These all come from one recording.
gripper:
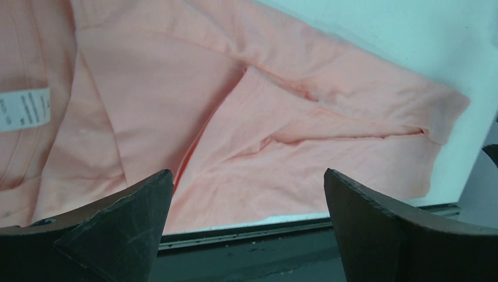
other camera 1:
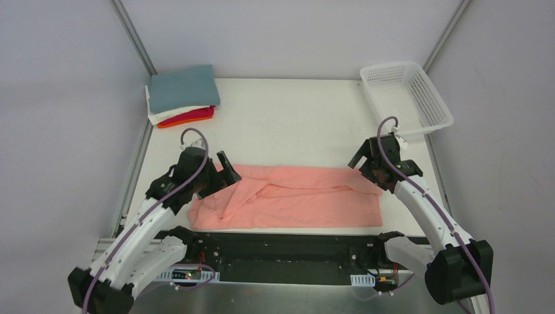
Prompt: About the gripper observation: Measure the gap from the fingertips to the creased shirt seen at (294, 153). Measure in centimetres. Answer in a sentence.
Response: The creased shirt seen at (294, 153) is 18.8 cm away.

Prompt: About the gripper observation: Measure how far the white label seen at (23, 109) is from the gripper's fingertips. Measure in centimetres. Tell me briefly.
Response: Close to 16.0 cm.

